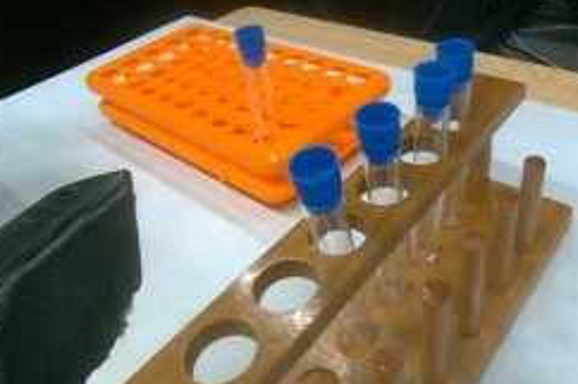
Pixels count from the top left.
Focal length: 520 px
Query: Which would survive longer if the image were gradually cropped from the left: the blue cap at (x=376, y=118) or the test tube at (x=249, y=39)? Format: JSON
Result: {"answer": "the blue cap"}
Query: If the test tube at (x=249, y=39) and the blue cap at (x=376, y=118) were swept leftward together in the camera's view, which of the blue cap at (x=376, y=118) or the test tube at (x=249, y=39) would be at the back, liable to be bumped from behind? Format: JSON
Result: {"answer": "the blue cap"}
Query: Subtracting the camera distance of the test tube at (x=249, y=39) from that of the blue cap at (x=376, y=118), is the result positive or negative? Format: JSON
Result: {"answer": "negative"}
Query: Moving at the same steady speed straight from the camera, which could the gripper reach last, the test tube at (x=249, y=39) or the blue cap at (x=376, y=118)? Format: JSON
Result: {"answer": "the test tube"}
